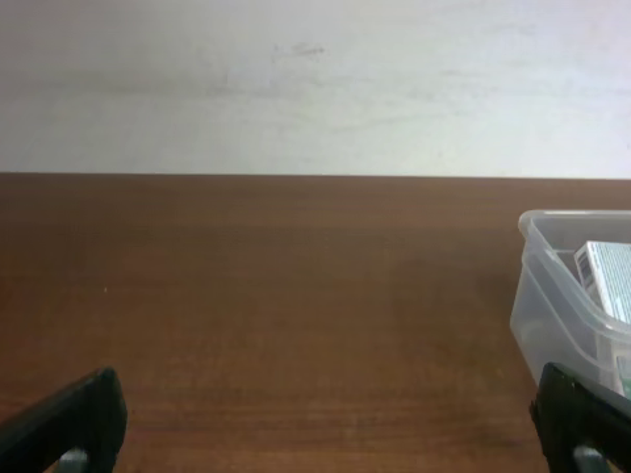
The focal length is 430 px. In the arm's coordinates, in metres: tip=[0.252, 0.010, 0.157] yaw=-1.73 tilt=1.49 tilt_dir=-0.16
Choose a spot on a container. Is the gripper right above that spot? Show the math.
Container: at (561, 327)
Where the gripper would land: below the image
Offset right in the image ≈ 0.138 m
Offset up in the image ≈ 0.126 m
Image right, in the arm's axes = (cos(yaw), sin(yaw)) = (cos(-1.73), sin(-1.73)) = (-0.159, -0.987)
Image up, in the arm's axes = (-sin(yaw), cos(yaw)) = (0.987, -0.159)
Move = offset right · image right + offset up · image up = 0.138 · (-0.159, -0.987) + 0.126 · (0.987, -0.159) = (0.102, -0.156) m
Target = tip + move = (0.252, 0.010) + (0.102, -0.156) = (0.354, -0.146) m
Length of the move = √(0.102² + (-0.156)²) = 0.186 m
Lined up (within 0.02 m)? 0.186 ≥ 0.02, so no
